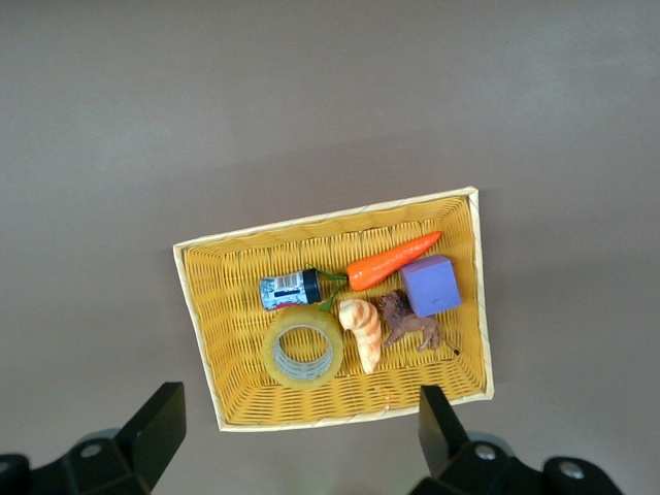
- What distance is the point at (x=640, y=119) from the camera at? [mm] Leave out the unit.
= 530
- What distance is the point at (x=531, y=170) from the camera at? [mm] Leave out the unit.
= 545
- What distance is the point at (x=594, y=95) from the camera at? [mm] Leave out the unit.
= 526
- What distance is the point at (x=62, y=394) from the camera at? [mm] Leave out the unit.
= 618
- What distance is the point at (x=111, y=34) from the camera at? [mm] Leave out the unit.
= 519
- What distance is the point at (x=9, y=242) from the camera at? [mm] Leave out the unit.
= 573
